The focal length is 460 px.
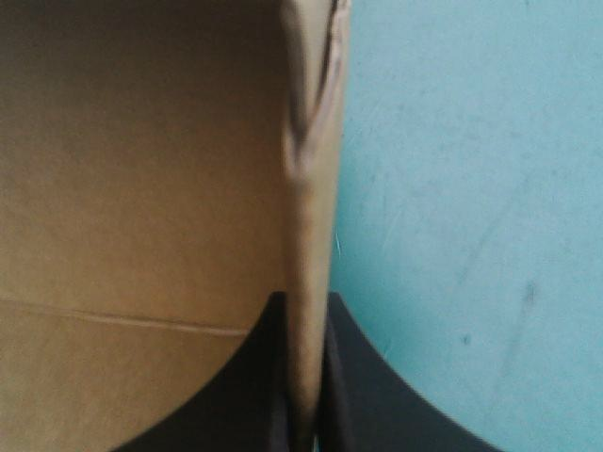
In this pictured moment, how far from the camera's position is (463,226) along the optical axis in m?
0.227

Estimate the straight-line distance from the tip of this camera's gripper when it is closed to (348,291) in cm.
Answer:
11.0

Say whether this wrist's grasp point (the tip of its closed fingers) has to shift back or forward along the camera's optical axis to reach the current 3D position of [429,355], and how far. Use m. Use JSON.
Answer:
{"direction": "forward", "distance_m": 0.099}

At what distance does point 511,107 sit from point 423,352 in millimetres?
127

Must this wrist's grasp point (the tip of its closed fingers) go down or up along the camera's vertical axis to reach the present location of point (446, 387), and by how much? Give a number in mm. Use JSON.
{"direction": "down", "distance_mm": 54}

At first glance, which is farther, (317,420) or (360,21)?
(360,21)

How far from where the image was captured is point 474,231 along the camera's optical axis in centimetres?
22.6

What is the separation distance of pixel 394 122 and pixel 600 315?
131 millimetres

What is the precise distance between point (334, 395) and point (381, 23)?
0.687 ft

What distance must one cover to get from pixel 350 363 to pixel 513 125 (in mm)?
186

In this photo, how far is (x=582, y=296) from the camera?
0.218 metres

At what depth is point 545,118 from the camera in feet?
0.750

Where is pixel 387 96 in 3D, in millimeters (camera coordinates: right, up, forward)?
(44, 55, 238)

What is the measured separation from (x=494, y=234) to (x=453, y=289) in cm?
3.3

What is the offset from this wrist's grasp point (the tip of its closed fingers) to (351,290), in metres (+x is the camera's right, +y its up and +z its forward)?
(0.024, -0.010, 0.107)

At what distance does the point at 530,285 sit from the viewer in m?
0.221

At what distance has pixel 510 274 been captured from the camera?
0.222 meters

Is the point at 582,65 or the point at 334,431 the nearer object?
the point at 334,431

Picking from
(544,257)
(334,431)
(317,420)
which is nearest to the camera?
(334,431)

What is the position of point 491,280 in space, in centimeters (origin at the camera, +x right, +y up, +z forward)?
(9.1, -3.6, 22.3)

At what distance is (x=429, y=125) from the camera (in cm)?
23.4

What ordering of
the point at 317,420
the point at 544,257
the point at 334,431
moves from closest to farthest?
the point at 334,431 < the point at 317,420 < the point at 544,257

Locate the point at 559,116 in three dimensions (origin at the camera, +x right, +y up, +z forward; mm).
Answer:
(126, 43, 228)

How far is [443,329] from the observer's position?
0.222 metres

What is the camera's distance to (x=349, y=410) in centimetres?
7.0

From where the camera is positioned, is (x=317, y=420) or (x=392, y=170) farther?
(x=392, y=170)

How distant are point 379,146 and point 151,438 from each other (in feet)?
0.636
